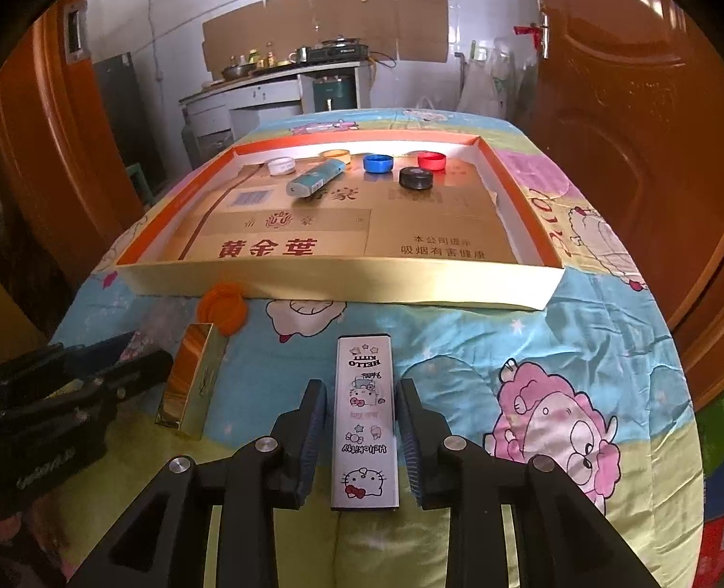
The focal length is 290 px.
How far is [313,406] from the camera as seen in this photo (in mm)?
98

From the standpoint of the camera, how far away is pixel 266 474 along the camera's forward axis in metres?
0.066

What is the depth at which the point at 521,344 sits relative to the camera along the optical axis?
13.4cm

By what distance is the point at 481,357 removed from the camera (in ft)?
0.433

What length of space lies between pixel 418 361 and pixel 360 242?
9.4 centimetres

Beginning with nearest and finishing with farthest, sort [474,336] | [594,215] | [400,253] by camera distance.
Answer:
1. [474,336]
2. [400,253]
3. [594,215]

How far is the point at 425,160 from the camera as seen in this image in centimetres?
26.9

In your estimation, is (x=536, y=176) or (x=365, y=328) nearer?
(x=365, y=328)

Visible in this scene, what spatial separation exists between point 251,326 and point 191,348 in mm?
38

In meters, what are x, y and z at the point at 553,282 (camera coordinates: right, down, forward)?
(0.101, -0.008, 0.131)

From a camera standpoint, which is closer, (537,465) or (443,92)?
(537,465)

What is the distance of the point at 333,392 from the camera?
128mm

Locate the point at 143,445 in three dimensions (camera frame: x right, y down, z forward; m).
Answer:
(-0.116, 0.078, 0.108)

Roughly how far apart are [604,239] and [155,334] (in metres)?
0.370

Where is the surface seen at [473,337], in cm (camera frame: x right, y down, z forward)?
(5.6, 2.1, 13.9)

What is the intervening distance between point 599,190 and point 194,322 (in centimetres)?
77.9

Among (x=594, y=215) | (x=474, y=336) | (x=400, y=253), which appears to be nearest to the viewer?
(x=474, y=336)

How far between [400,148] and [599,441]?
321mm

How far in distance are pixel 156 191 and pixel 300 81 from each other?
1764 mm

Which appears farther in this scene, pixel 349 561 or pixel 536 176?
pixel 536 176

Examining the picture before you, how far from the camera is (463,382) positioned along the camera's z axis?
0.125m

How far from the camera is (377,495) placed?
86 millimetres

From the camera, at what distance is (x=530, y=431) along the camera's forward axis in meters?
0.104
